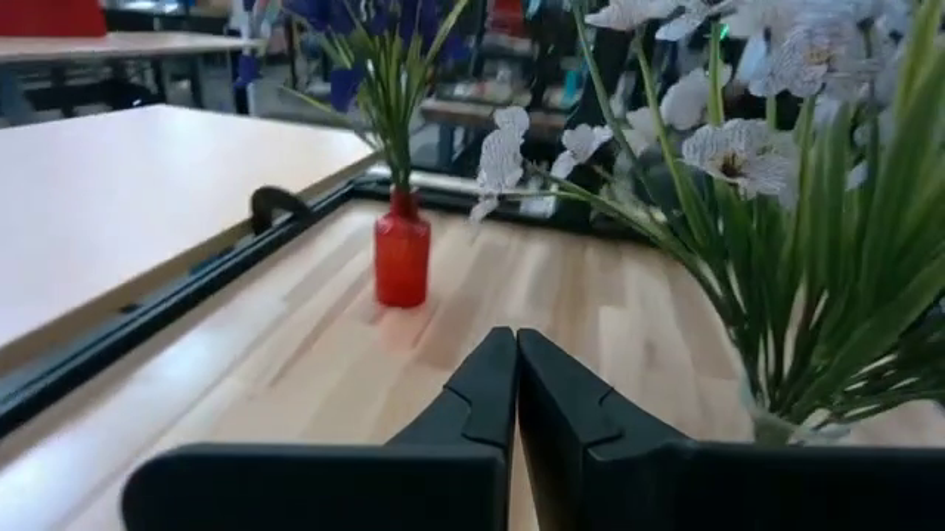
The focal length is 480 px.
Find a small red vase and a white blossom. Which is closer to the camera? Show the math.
Small red vase: at (402, 229), depth ~ 49.1 cm
White blossom: at (746, 154), depth ~ 15.7 cm
Depths: 15.7 < 49.1
Answer: white blossom
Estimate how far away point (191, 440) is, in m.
0.34
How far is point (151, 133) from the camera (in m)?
1.06
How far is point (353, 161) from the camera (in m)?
1.00
